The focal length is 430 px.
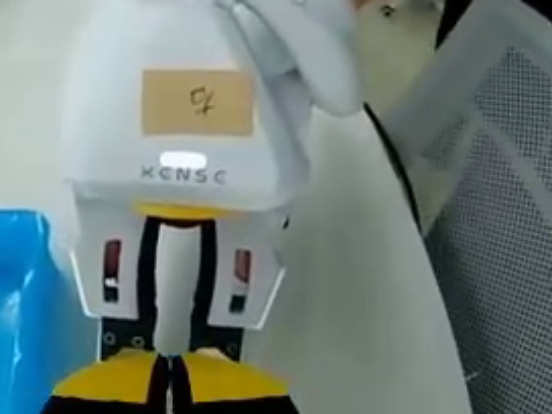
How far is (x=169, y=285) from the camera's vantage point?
9.93 inches

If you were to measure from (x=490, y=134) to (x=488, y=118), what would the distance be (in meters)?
0.012

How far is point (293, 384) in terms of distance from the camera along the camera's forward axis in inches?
9.04

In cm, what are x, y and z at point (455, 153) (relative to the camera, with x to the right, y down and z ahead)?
(15.1, -4.0, 33.2)

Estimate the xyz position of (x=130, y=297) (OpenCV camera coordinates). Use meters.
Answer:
(-0.057, 0.037, 0.164)

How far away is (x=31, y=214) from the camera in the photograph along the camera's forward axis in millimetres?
203

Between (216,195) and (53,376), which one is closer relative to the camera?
(216,195)

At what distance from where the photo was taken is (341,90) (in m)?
0.103

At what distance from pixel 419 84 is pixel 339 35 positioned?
0.877 ft

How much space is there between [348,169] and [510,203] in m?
0.132

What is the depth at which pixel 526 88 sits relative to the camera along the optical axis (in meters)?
0.269

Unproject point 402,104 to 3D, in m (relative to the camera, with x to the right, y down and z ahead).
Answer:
(0.113, -0.084, 0.353)

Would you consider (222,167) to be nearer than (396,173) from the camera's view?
Yes

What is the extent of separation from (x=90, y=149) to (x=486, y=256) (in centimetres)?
29.6

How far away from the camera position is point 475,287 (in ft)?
0.993

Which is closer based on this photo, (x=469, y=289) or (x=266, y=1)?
(x=266, y=1)

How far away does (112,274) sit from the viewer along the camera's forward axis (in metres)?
0.162

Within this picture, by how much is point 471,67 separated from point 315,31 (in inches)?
10.31

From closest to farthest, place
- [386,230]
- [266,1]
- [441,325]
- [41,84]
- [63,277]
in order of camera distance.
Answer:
[266,1]
[63,277]
[441,325]
[386,230]
[41,84]

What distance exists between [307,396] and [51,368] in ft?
0.473

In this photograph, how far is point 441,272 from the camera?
338mm

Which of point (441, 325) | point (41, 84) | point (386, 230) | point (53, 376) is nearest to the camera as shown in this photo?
point (53, 376)

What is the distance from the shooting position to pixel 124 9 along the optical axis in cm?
9.9
